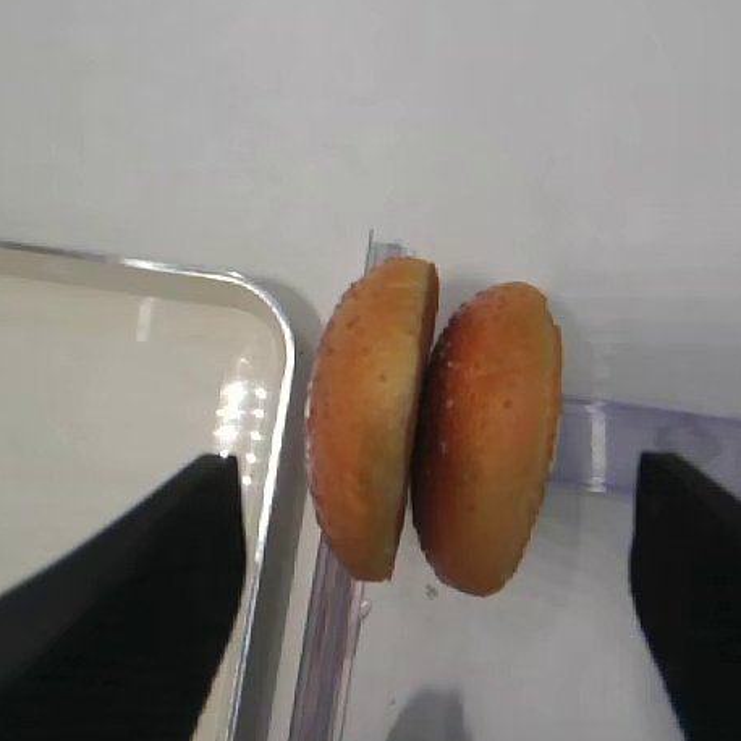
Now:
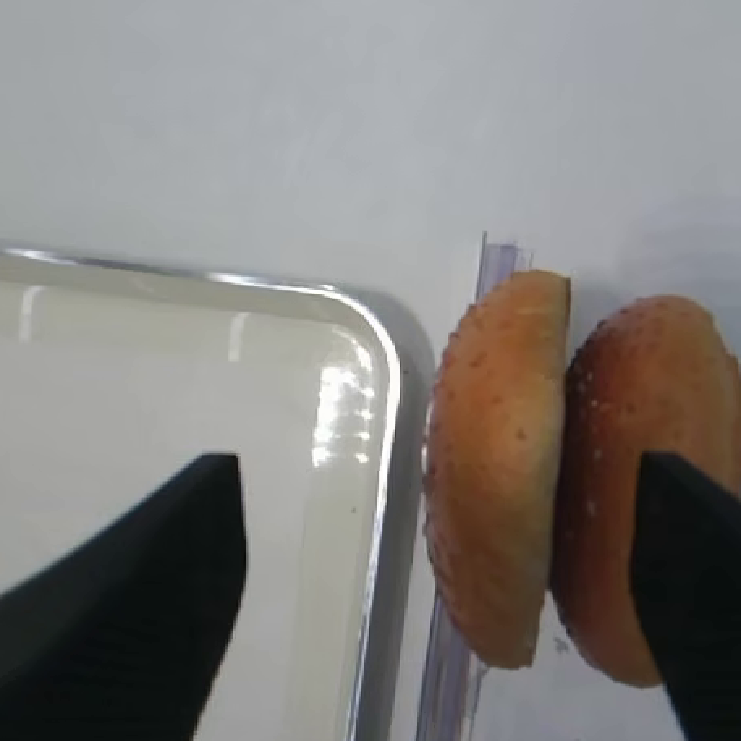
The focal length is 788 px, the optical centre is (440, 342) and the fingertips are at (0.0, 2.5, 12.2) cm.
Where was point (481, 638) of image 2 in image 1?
[349, 553]
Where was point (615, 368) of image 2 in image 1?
[467, 335]
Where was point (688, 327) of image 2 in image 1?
[524, 304]
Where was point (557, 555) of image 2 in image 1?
[415, 484]
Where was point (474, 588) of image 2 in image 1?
[343, 505]
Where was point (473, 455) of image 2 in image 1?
[344, 395]
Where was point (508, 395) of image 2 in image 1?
[375, 348]
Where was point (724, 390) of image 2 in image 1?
[547, 351]
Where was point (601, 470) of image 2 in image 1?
[451, 415]
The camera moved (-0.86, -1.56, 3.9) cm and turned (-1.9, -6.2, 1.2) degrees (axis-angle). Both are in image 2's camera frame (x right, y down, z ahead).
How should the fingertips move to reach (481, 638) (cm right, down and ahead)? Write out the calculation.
Same point in image 1: (349, 553)
Lens distortion: small
Without the rotation = (349, 553) rotated by (1.9, 6.2, -1.2) degrees = (439, 525)
Shift in y = 525 − 638 = -113 px
Pixels from centre = 525 − 342 = 183 px
Depth = (focal length × move down − pixels from centre × move ahead) ÷ shift = (788 × (-1.56) − 183 × 3.9) ÷ (-113) = (-1229.28 − 713.7) ÷ (-113) = -1942.98 ÷ (-113) = 17.2 cm
Right of the camera = (x − centre x) × depth ÷ focal length = (481 − 440) × 17.2 ÷ 788 = 0.9 cm
Down from the camera = (y − centre y) × depth ÷ focal length = (638 − 342) × 17.2 ÷ 788 = 6.5 cm
Offset = (right, down, depth) − fingertips = (0.9, 6.5, 17.2) − (0.0, 2.5, 12.2) = (0.9, 4.0, 5.0) cm
Would closing now pinch that exact spot? no
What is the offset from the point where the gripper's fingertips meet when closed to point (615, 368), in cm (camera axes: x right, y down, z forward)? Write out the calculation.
Same point in image 1: (467, 335)
Lens distortion: small
Without the rotation = (467, 335) rotated by (1.9, 6.2, -1.2) degrees = (553, 307)
Shift in x = 553 − 615 = -62 px
Pixels from centre = 553 − 440 = 113 px
Depth = (focal length × move right − pixels from centre × move ahead) ÷ shift = (788 × (-0.86) − 113 × 3.9) ÷ (-62) = (-677.68 − 440.7) ÷ (-62) = -1118.38 ÷ (-62) = 18.0 cm
Right of the camera = (x − centre x) × depth ÷ focal length = (615 − 440) × 18.0 ÷ 788 = 4.0 cm
Down from the camera = (y − centre y) × depth ÷ focal length = (368 − 342) × 18.0 ÷ 788 = 0.6 cm
Offset = (right, down, depth) − fingertips = (4.0, 0.6, 18.0) − (0.0, 2.5, 12.2) = (4.0, -1.9, 5.8) cm
Would closing now pinch that exact spot? no
